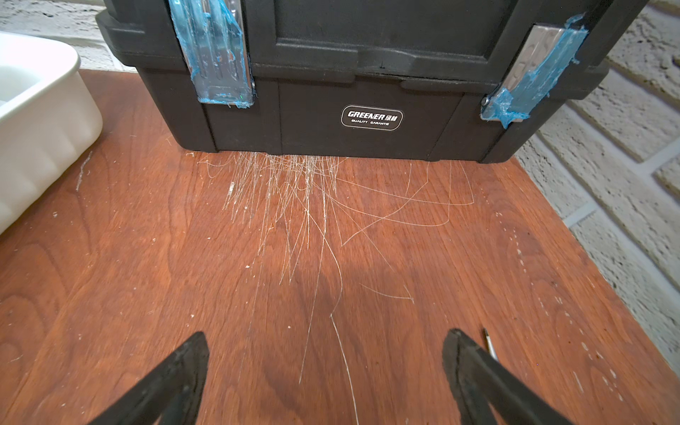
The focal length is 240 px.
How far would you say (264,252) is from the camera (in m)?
0.193

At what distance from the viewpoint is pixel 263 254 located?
0.192 meters

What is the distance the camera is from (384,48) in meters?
0.176

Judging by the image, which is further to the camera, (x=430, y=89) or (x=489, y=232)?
(x=489, y=232)

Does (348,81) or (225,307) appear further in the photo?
(348,81)

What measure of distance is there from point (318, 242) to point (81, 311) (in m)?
0.166

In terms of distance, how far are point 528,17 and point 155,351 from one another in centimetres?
32.5

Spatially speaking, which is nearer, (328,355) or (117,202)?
(328,355)

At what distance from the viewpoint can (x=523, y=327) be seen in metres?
0.184

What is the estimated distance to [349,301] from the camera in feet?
0.584

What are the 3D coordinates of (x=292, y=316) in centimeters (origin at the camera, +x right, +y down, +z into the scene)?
(-2.5, 7.1, 16.8)

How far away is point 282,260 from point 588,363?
23.9cm

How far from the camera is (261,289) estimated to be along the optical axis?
0.177m

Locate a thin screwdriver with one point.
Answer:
[489, 344]

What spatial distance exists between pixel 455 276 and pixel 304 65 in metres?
0.198

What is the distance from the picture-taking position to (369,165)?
0.854 ft

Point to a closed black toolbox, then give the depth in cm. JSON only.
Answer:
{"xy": [368, 73], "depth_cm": 18.3}

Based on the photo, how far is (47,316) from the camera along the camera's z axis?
0.154m

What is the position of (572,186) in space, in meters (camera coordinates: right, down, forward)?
(0.302, -0.025, 0.293)
